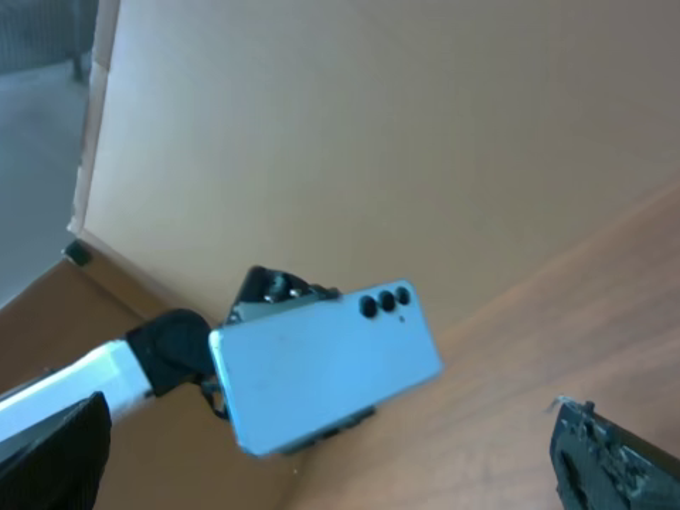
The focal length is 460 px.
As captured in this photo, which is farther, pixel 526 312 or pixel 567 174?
pixel 526 312

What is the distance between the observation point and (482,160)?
0.625 metres

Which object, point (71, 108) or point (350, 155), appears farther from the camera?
point (71, 108)

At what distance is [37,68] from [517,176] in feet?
7.226

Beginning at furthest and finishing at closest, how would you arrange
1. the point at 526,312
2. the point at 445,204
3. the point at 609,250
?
1. the point at 445,204
2. the point at 526,312
3. the point at 609,250

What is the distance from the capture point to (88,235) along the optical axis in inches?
43.79

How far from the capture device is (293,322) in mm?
267

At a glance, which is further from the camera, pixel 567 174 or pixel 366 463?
pixel 366 463

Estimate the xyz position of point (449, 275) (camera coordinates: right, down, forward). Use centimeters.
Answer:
(18.2, 3.4, 76.8)

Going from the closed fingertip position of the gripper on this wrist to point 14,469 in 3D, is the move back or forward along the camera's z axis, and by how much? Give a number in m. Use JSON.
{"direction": "back", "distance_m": 0.029}

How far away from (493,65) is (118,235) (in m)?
0.899

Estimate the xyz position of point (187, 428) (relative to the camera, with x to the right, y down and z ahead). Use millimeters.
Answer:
(-335, 382, 1003)

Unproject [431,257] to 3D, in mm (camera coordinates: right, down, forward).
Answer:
(150, 3, 758)

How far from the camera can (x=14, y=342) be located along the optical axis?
2.965ft

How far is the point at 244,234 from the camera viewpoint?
2.979 ft

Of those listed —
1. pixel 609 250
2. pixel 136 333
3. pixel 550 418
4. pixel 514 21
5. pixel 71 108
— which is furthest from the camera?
pixel 71 108

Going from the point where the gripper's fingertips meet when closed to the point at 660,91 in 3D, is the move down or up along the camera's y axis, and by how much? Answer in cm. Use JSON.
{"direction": "up", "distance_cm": 21.2}

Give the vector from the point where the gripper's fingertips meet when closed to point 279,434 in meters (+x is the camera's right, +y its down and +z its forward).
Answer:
(-0.030, 0.060, 0.146)

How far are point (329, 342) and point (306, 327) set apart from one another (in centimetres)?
1.7

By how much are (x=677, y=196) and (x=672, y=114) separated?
0.297ft

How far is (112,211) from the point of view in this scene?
1.025 m

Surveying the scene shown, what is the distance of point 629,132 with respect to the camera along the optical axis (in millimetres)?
534

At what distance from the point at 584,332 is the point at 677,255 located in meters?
0.117

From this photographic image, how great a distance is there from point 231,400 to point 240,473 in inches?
34.77

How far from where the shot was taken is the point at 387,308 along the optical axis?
0.304m

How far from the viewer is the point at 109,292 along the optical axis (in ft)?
3.420

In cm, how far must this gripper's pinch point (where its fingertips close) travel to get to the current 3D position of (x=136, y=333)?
33.4
